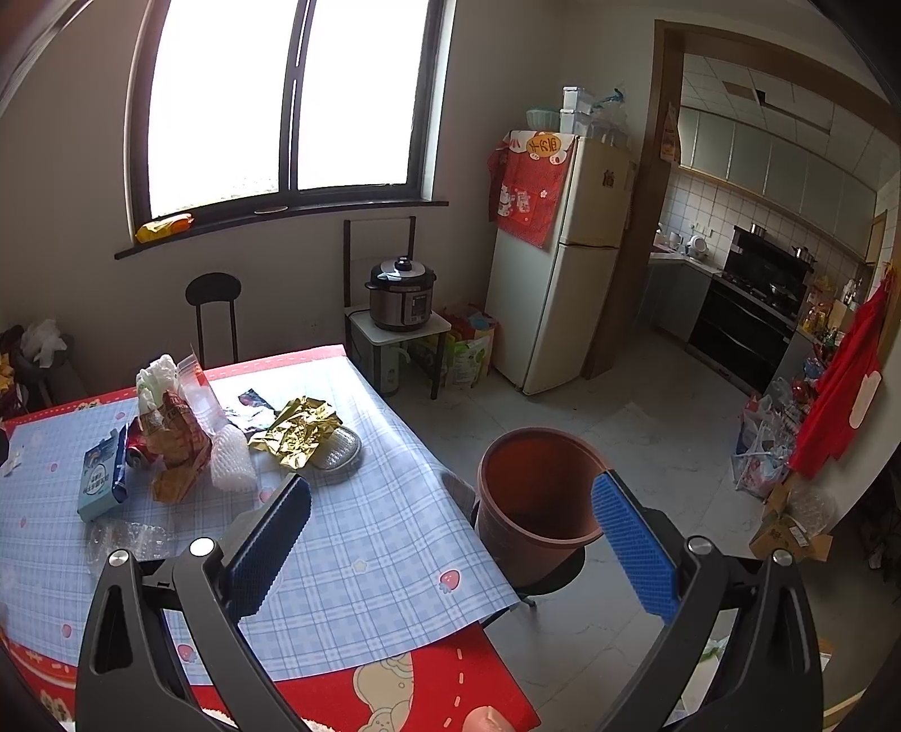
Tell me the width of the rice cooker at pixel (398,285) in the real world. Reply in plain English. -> The width across the rice cooker at pixel (398,285) works out to 27 cm.
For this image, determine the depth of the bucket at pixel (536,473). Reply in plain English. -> Along the camera's viewing axis, the bucket at pixel (536,473) is 68 cm out.
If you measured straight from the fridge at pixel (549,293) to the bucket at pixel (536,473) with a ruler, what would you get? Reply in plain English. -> The estimated distance from the bucket at pixel (536,473) to the fridge at pixel (549,293) is 108 cm.
